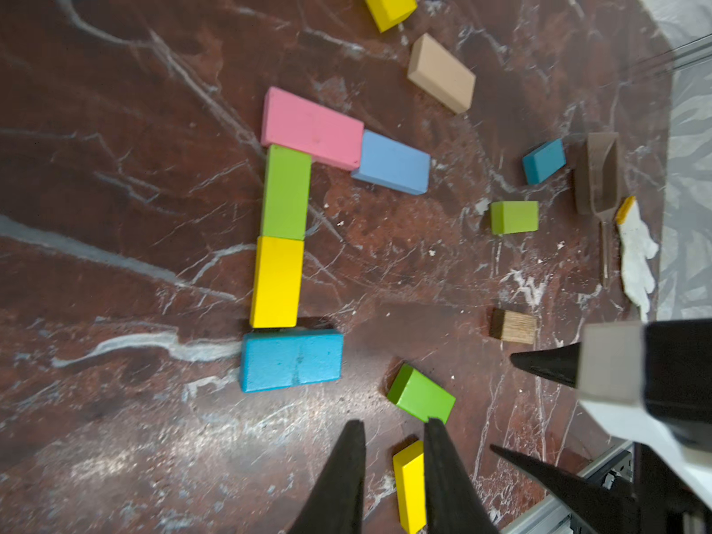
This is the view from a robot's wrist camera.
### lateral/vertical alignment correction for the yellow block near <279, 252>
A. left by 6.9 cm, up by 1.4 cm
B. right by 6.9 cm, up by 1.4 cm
A

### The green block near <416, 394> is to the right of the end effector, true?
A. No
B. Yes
B

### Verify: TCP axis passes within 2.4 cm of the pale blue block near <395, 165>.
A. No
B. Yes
A

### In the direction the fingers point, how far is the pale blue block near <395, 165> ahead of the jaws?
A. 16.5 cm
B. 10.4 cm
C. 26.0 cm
A

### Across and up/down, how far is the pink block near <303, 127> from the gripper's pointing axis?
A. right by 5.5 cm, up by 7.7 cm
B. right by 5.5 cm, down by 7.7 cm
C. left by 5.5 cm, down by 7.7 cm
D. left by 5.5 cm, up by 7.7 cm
D

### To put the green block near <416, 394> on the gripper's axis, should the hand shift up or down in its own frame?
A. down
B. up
A

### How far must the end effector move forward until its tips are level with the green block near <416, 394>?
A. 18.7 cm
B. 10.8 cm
B

